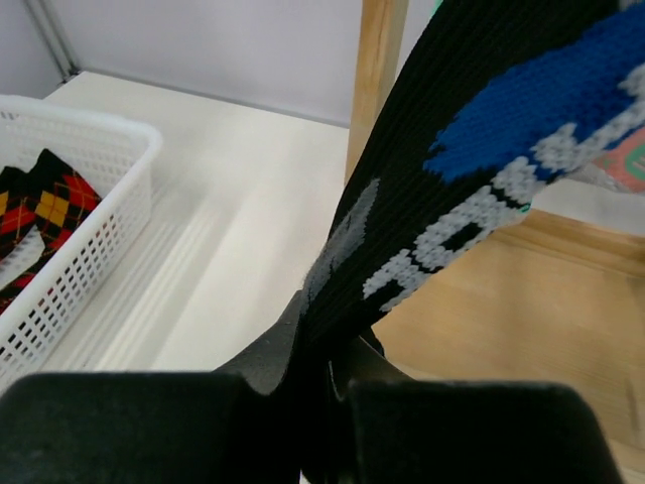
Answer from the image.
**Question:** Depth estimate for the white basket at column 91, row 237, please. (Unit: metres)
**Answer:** 0.319m

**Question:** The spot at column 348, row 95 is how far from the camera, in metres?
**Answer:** 0.580m

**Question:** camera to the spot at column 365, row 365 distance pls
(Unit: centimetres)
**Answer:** 8.1cm

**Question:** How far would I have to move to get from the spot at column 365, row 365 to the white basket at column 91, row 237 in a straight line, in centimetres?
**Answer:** 31.0cm

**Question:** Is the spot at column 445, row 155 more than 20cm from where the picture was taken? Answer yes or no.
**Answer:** no

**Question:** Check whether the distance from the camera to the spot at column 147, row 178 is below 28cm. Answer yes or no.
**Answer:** no

